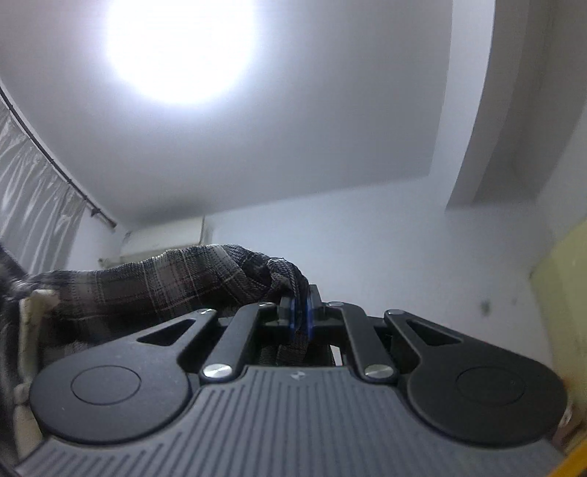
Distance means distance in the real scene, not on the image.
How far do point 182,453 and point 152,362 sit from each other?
0.088ft

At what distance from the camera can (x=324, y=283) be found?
1.594 m

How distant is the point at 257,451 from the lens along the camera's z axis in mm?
39

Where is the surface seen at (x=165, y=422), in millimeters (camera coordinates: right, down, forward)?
(-27, 36, 42)

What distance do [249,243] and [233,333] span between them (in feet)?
5.845

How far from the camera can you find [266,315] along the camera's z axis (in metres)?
0.097

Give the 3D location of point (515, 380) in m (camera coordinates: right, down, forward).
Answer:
(0.053, 0.034, 0.045)

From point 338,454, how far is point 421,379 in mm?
27

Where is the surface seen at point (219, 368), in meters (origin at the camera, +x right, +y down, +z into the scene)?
(-0.020, 0.030, 0.060)

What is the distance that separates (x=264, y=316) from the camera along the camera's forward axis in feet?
0.316

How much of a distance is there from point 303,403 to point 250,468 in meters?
0.019

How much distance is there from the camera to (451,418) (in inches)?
1.63

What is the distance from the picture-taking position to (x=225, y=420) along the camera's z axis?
1.79 inches

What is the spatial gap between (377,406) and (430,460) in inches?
0.70

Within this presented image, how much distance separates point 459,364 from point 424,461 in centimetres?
3.1

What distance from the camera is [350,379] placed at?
0.191 feet

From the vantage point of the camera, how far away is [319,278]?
161.4cm

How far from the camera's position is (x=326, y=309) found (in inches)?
4.00
